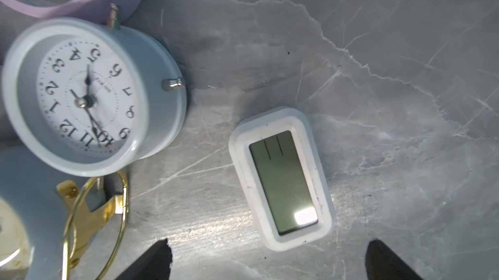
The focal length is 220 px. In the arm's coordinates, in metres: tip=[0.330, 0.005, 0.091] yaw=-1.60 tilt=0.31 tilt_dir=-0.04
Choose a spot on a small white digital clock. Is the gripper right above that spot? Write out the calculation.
Small white digital clock: at (282, 179)
Spot straight below the gripper: (269, 197)
Offset right in the image: about 0.008 m
Offset up in the image: about 0.011 m
Image right, in the arm's axes = (cos(yaw), sin(yaw)) = (cos(-1.60), sin(-1.60)) = (-0.029, -1.000)
Image up, in the arm's axes = (-sin(yaw), cos(yaw)) = (1.000, -0.029)
Move = offset right * image right + offset up * image up = 0.008 * (-0.029, -1.000) + 0.011 * (1.000, -0.029) = (0.011, -0.008) m
New position = tip + move = (0.330, 0.005) + (0.011, -0.008) = (0.341, -0.003) m
Distance to move = sqrt(0.011^2 + (-0.008)^2) = 0.014 m
Lined up (within 0.02 m)? 0.014 < 0.02, so yes
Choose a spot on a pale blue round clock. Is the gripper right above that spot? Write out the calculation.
Pale blue round clock: at (95, 96)
Spot straight below the gripper: (269, 197)
Offset right in the image: about -0.102 m
Offset up in the image: about 0.061 m
Image right, in the arm's axes = (cos(yaw), sin(yaw)) = (cos(-1.60), sin(-1.60)) = (-0.029, -1.000)
Image up, in the arm's axes = (-sin(yaw), cos(yaw)) = (1.000, -0.029)
Move = offset right * image right + offset up * image up = -0.102 * (-0.029, -1.000) + 0.061 * (1.000, -0.029) = (0.064, 0.100) m
New position = tip + move = (0.330, 0.005) + (0.064, 0.100) = (0.394, 0.105) m
Distance to move = sqrt(0.064^2 + 0.100^2) = 0.119 m
Lined up (within 0.02 m)? 0.119 >= 0.02, so no
